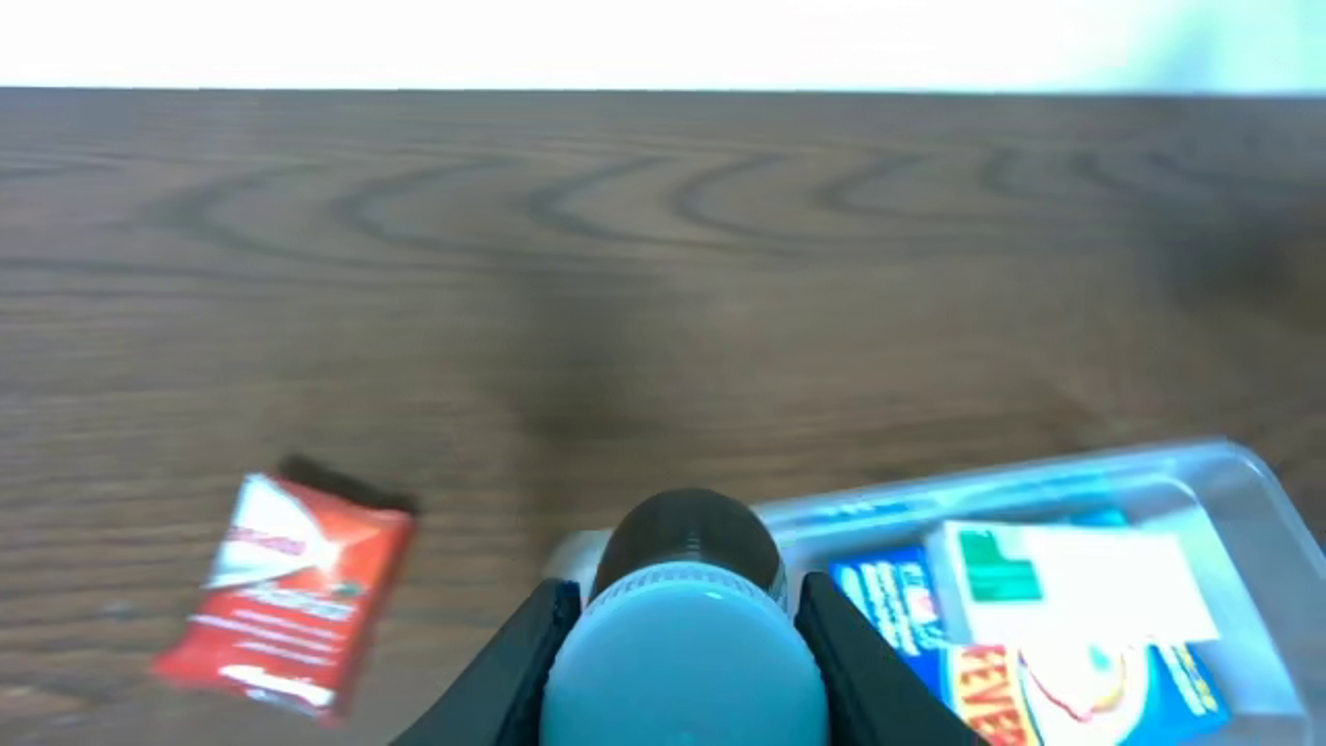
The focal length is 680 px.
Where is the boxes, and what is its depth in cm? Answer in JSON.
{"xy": [1057, 587], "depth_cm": 29.4}
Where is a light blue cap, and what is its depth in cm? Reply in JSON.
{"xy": [684, 653], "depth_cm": 7.0}
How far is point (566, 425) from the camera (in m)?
0.35
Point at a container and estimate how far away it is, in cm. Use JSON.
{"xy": [1250, 475], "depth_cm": 29.0}
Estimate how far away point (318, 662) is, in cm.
25.7
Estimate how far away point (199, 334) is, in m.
0.34
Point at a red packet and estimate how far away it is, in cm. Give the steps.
Location: (291, 585)
Endpoints: (214, 568), (366, 628)
Apparent size = √((366 - 214)² + (628 - 568)²) = 163 px
Actual size ≈ 6.4 cm
Depth = focal length · actual size / apparent size = 680 · 6.4 / 163 = 26.7 cm
